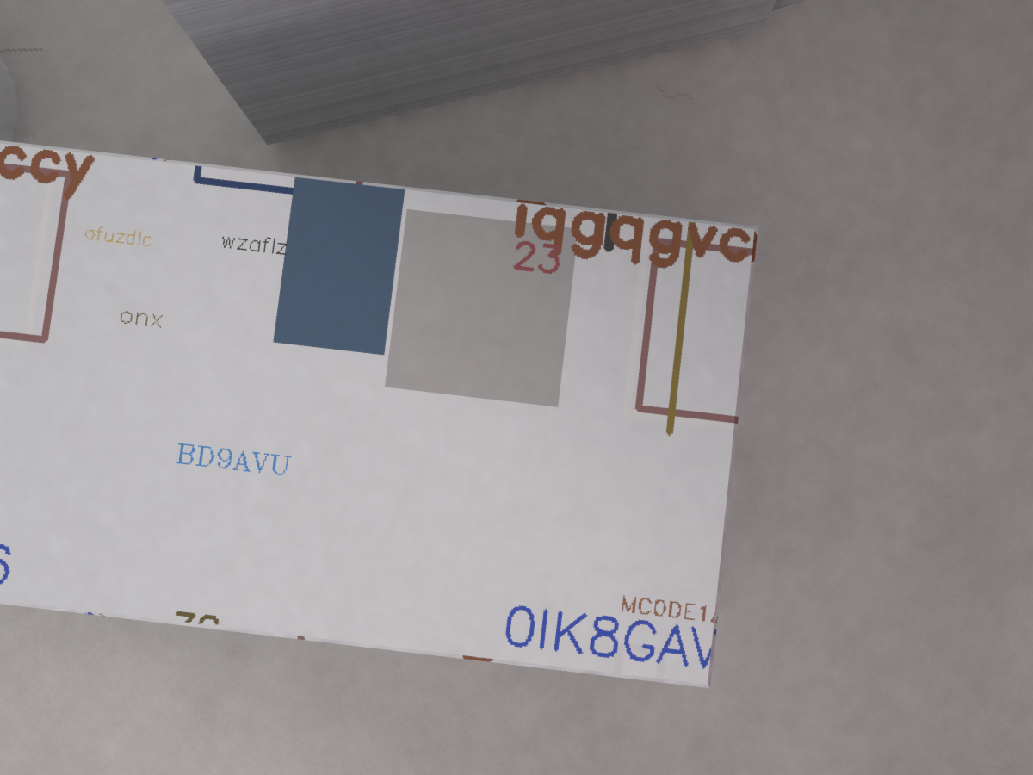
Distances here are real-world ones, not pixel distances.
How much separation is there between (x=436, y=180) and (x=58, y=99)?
0.108 metres

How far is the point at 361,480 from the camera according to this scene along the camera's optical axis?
26.8cm

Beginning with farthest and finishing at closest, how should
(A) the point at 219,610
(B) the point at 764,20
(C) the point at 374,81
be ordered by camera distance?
(B) the point at 764,20 → (C) the point at 374,81 → (A) the point at 219,610

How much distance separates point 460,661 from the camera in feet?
1.165

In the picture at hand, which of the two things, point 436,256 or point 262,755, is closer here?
point 436,256

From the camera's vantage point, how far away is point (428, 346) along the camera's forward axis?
0.270 m

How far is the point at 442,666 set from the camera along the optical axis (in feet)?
1.164

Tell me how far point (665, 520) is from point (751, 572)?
0.098 m

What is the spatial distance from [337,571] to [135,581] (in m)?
0.041

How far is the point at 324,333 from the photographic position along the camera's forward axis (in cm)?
27.0

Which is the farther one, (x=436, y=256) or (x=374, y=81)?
(x=374, y=81)

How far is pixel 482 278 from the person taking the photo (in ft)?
0.889

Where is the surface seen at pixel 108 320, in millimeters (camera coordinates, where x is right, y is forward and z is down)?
(-84, 271, -14)

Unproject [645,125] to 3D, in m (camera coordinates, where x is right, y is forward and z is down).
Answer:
(0.036, 0.367, -0.073)

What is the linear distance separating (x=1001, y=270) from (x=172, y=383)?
0.742 ft

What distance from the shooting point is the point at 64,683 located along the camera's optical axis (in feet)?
1.165

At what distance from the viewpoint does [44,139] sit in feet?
1.206

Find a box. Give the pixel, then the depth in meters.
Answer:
(368, 412), 0.269 meters
